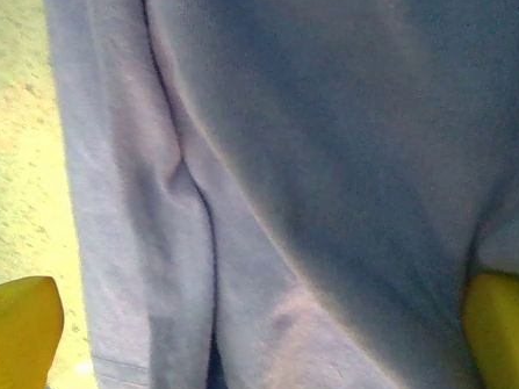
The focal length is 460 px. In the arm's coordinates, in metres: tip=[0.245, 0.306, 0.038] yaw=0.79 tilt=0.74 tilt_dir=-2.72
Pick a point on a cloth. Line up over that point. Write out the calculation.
Cloth: pixel (340, 63)
Where the gripper would land: (299, 274)
Error right in the picture ≈ 0.002 m
Error up in the picture ≈ 0.047 m
Picture right, in the arm's axes = (cos(yaw), sin(yaw)) = (cos(0.79), sin(0.79)) = (0.704, 0.710)
Picture up, in the arm's axes = (-sin(yaw), cos(yaw)) = (-0.710, 0.704)
Move = error right · picture right + error up · picture up = 0.002 · (0.704, 0.710) + 0.047 · (-0.710, 0.704) = (-0.032, 0.035) m
New position = tip + move = (0.245, 0.306) + (-0.032, 0.035) = (0.213, 0.341) m
Distance to move = √((-0.032)² + 0.035²) = 0.047 m
Lined up to begin with (within 0.02 m)? 0.047 ≥ 0.02, so no
